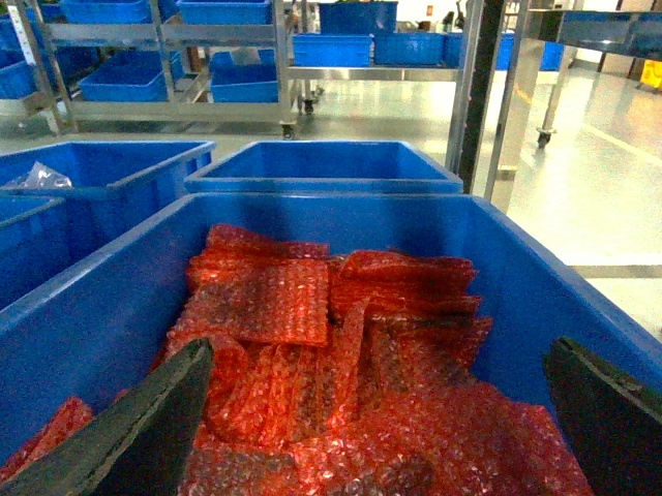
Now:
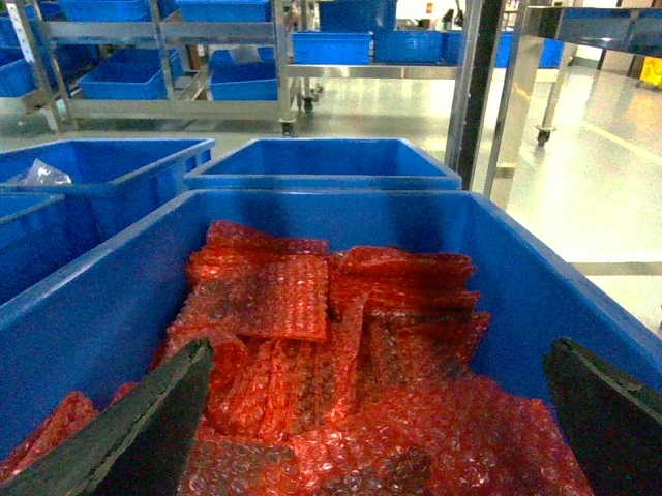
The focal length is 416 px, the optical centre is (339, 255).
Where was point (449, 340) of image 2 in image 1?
[450, 345]
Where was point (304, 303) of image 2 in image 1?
[305, 307]
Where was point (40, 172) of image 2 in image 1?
[41, 174]
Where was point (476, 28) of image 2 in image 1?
[477, 30]
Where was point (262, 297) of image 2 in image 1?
[262, 301]
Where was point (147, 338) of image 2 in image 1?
[147, 343]
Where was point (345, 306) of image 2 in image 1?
[346, 310]
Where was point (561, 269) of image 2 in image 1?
[561, 272]
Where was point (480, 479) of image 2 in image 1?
[483, 489]
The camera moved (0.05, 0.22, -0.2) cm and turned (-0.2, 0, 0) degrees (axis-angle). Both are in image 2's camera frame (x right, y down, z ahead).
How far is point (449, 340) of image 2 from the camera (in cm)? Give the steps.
Match in image 1: (450, 345)
Lens distortion: small
With the camera's turn undone = (450, 345) rotated by (0.2, 0, 0) degrees = (450, 343)
Shift in y = 343 - 340 = 3 px, too small to triangulate
Depth ≈ 39.5 cm
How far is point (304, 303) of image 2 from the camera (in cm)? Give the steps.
Match in image 1: (305, 307)
Lens distortion: small
With the camera's turn undone = (305, 307) rotated by (0.2, 0, 0) degrees = (305, 306)
Shift in y = 306 - 303 = 3 px, too small to triangulate
Depth ≈ 37.3 cm
